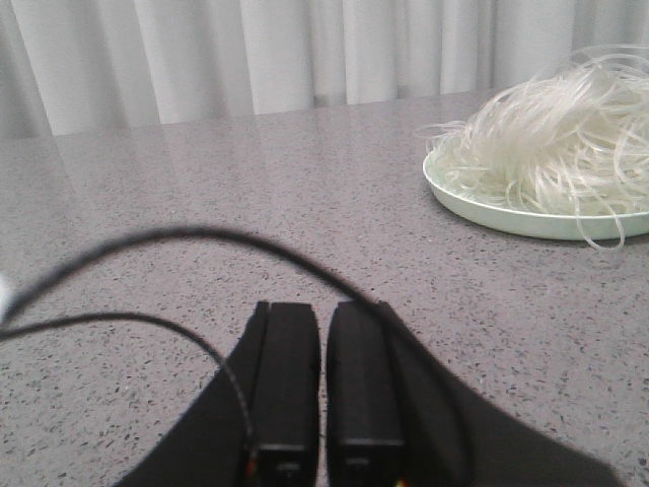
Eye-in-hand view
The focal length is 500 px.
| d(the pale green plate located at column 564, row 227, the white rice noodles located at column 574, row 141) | 5.6cm |
